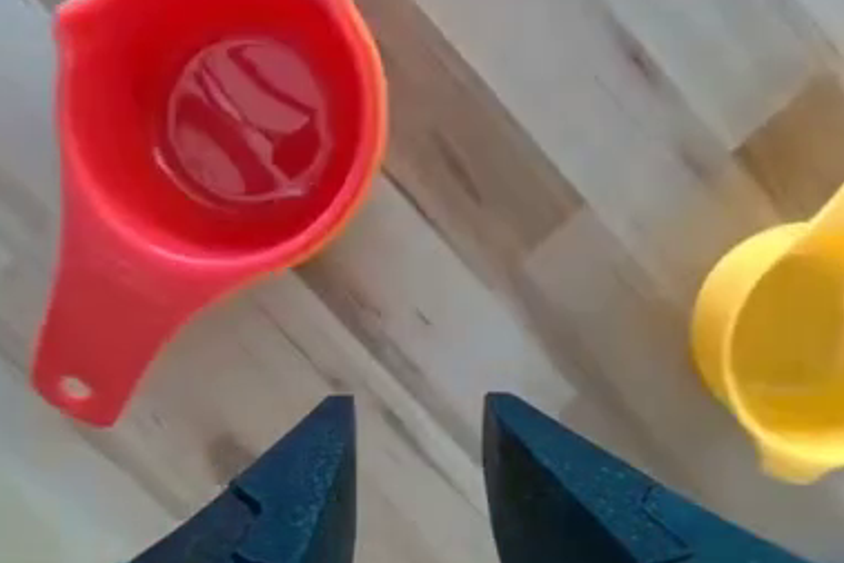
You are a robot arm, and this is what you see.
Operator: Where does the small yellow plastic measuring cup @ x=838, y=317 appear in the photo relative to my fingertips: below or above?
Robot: above
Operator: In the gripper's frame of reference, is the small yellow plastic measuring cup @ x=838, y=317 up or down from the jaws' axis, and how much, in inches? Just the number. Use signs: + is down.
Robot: 1.3
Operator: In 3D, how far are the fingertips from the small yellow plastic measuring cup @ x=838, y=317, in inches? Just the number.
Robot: 7.8
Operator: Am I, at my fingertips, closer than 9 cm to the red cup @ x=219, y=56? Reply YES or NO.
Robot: NO
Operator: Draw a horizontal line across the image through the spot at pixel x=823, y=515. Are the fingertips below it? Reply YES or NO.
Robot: NO
